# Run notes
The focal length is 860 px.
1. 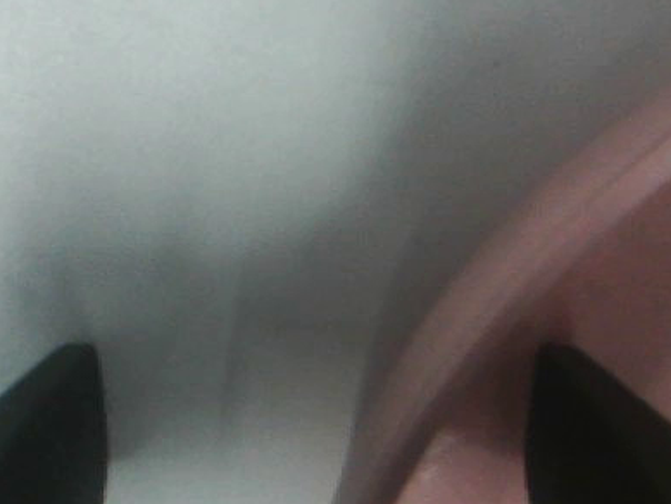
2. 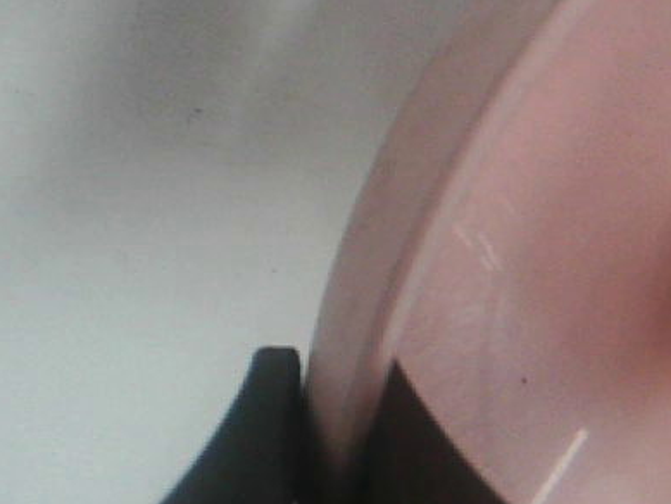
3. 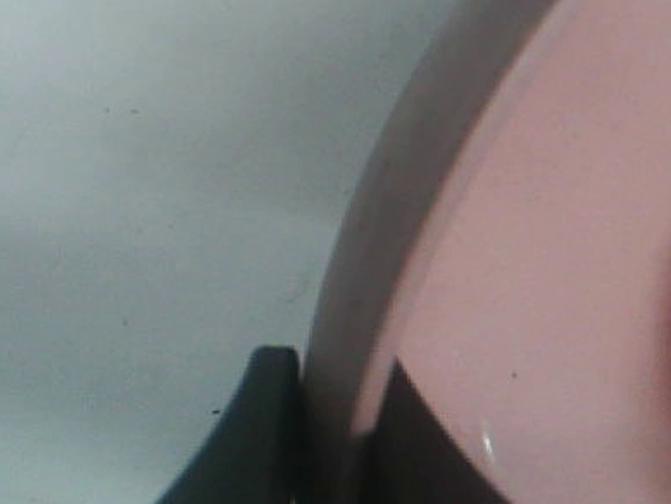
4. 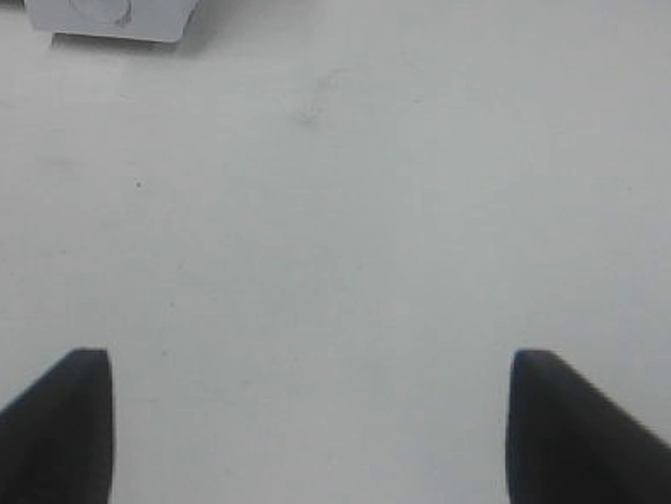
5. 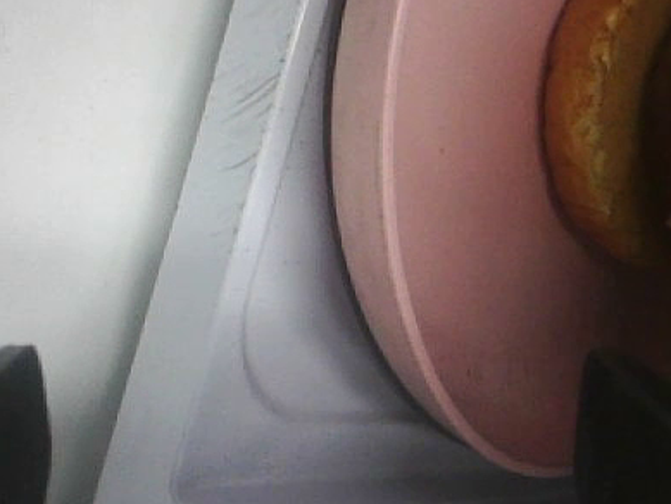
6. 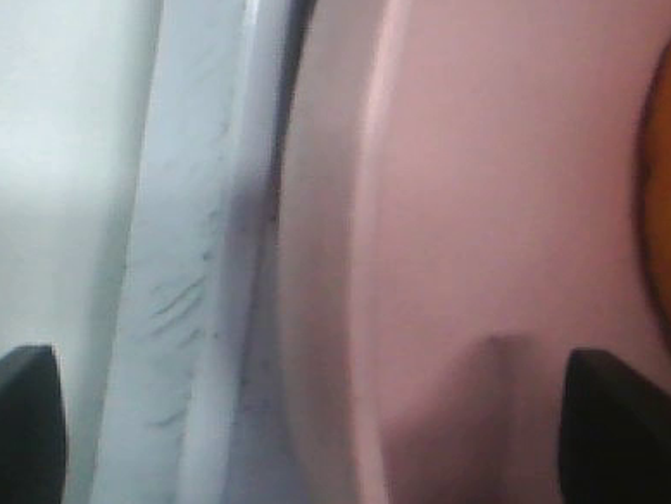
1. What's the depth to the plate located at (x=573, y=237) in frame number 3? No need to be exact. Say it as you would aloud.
Five inches
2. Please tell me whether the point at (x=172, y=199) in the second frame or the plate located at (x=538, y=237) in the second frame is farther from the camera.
The point at (x=172, y=199) in the second frame
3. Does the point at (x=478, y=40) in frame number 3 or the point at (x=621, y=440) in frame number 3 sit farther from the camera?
The point at (x=621, y=440) in frame number 3
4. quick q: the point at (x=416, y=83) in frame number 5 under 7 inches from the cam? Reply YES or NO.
NO
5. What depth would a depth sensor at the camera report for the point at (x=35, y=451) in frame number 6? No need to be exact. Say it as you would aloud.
Four inches
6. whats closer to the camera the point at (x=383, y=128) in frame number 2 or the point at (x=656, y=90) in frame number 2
The point at (x=656, y=90) in frame number 2
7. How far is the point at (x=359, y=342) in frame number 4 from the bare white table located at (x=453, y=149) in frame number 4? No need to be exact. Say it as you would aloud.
Six inches
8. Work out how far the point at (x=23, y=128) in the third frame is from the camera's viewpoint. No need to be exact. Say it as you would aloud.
Eight inches
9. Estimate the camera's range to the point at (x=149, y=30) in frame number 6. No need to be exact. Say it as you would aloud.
Seven inches
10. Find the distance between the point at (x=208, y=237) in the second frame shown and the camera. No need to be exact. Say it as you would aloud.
Nine inches
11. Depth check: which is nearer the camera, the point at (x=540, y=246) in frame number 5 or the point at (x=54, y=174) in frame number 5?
The point at (x=54, y=174) in frame number 5
